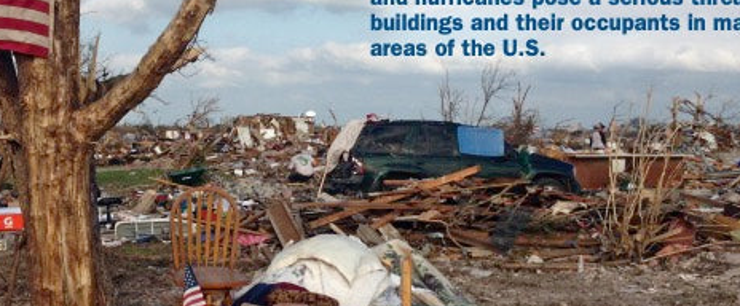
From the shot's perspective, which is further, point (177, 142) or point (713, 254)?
point (177, 142)

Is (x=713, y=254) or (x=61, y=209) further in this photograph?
(x=713, y=254)

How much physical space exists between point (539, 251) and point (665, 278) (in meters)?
1.78

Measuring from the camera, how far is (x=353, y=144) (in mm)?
15271

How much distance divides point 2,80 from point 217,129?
32.7 meters

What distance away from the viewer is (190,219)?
711 cm

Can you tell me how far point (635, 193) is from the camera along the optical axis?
11.2 meters

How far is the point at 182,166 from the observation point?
28.4 metres

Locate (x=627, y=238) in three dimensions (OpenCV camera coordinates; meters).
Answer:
(3.24, 1.07, 11.25)

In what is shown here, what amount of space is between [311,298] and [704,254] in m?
7.73

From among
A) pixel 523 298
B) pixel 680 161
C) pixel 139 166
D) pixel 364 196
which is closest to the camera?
pixel 523 298

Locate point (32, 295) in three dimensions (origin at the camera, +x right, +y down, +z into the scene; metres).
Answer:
(-2.56, 1.09, 6.50)

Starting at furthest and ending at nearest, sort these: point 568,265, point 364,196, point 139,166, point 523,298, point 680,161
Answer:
point 139,166 > point 680,161 > point 364,196 > point 568,265 > point 523,298

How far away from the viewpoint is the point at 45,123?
627 centimetres

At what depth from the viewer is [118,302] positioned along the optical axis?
844 centimetres

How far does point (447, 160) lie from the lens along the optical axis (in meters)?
14.5

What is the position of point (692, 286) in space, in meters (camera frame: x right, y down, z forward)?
(3.58, 1.48, 9.98)

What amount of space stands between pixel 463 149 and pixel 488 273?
166 inches

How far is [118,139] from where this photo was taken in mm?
40075

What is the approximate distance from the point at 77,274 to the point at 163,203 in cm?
1057

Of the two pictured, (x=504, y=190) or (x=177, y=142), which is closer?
(x=504, y=190)

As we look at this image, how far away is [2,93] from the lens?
6.46 metres

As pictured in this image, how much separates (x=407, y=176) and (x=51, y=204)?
8.53 metres
